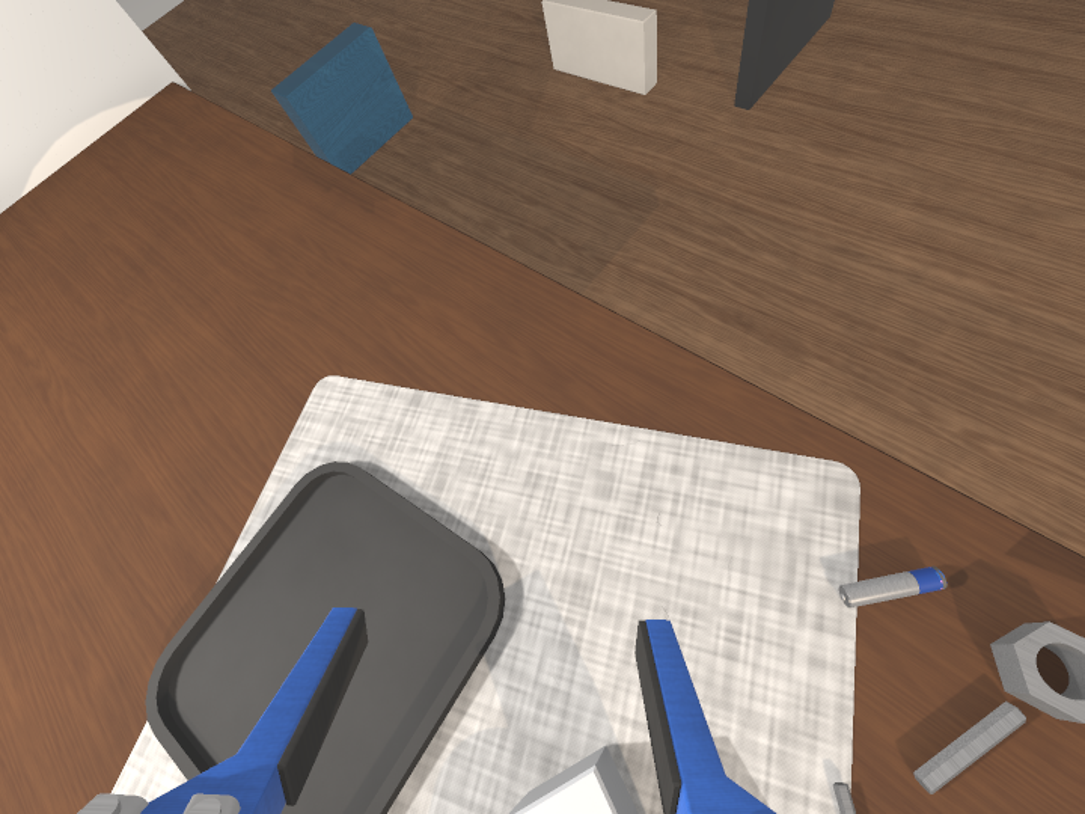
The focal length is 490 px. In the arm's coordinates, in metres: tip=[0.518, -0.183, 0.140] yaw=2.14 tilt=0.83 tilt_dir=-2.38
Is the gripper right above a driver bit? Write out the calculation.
Driver bit: pixel (969, 746)
Going straight down, the gripper lands at: (589, 640)
Offset right in the image ≈ 0.160 m
Offset up in the image ≈ -0.034 m
Image right, in the arm's axes = (cos(yaw), sin(yaw)) = (cos(2.14), sin(2.14)) = (-0.539, 0.842)
Image up, in the arm's axes = (-sin(yaw), cos(yaw)) = (-0.842, -0.539)
Move = offset right × image right + offset up × image up = 0.160 × (-0.539, 0.842) + (-0.034) × (-0.842, -0.539) = (-0.058, 0.153) m
Target = tip + move = (0.518, -0.183) + (-0.058, 0.153) = (0.460, -0.030) m
Distance to move = √((-0.058)² + 0.153²) = 0.164 m
Lined up (within 0.02 m)? 0.164 ≥ 0.02, so no
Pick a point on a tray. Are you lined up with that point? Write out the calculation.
Tray: pixel (284, 603)
Going straight down, the gripper lands at: (589, 640)
Offset right in the image ≈ -0.185 m
Offset up in the image ≈ 0.013 m
Image right, in the arm's axes = (cos(yaw), sin(yaw)) = (cos(2.14), sin(2.14)) = (-0.539, 0.842)
Image up, in the arm's axes = (-sin(yaw), cos(yaw)) = (-0.842, -0.539)
Move = offset right × image right + offset up × image up = -0.185 × (-0.539, 0.842) + 0.013 × (-0.842, -0.539) = (0.089, -0.163) m
Target = tip + move = (0.518, -0.183) + (0.089, -0.163) = (0.607, -0.346) m
Distance to move = √(0.089² + (-0.163)²) = 0.186 m
Lined up (within 0.02 m)? 0.186 ≥ 0.02, so no
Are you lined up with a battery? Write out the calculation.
Battery: pixel (892, 587)
Going straight down, the gripper lands at: (589, 640)
Offset right in the image ≈ 0.145 m
Offset up in the image ≈ 0.027 m
Image right, in the arm's axes = (cos(yaw), sin(yaw)) = (cos(2.14), sin(2.14)) = (-0.539, 0.842)
Image up, in the arm's axes = (-sin(yaw), cos(yaw)) = (-0.842, -0.539)
Move = offset right × image right + offset up × image up = 0.145 × (-0.539, 0.842) + 0.027 × (-0.842, -0.539) = (-0.101, 0.108) m
Target = tip + move = (0.518, -0.183) + (-0.101, 0.108) = (0.417, -0.075) m
Distance to move = √((-0.101)² + 0.108²) = 0.148 m
Lined up (within 0.02 m)? 0.148 ≥ 0.02, so no
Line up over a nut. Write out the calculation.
Nut: pixel (1025, 676)
Going straight down, the gripper lands at: (589, 640)
Offset right in the image ≈ 0.183 m
Offset up in the image ≈ -0.008 m
Image right, in the arm's axes = (cos(yaw), sin(yaw)) = (cos(2.14), sin(2.14)) = (-0.539, 0.842)
Image up, in the arm's axes = (-sin(yaw), cos(yaw)) = (-0.842, -0.539)
Move = offset right × image right + offset up × image up = 0.183 × (-0.539, 0.842) + (-0.008) × (-0.842, -0.539) = (-0.092, 0.158) m
Target = tip + move = (0.518, -0.183) + (-0.092, 0.158) = (0.426, -0.025) m
Distance to move = √((-0.092)² + 0.158²) = 0.183 m
Lined up before the move (within 0.02 m)? 0.183 ≥ 0.02, so no
